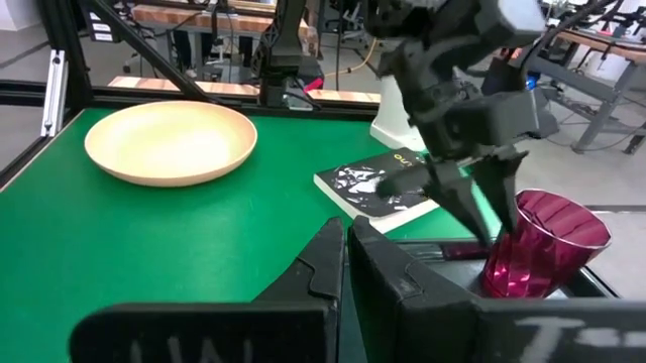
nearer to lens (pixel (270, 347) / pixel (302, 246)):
pixel (270, 347)
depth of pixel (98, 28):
142.2 centimeters
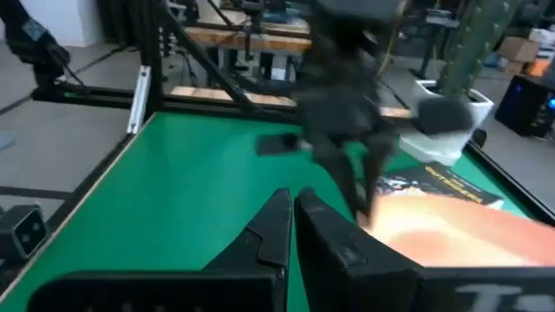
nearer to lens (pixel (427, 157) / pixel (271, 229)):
pixel (271, 229)
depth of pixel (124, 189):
47.0 centimeters
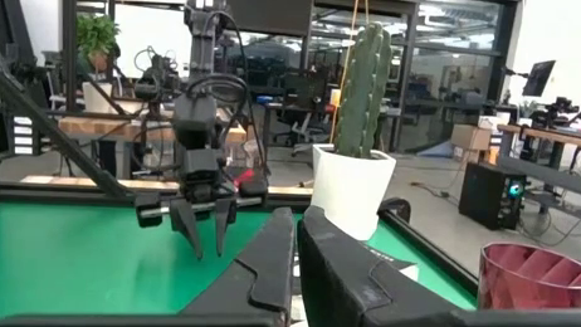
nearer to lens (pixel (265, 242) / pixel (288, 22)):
pixel (265, 242)
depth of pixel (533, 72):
368.9 centimeters
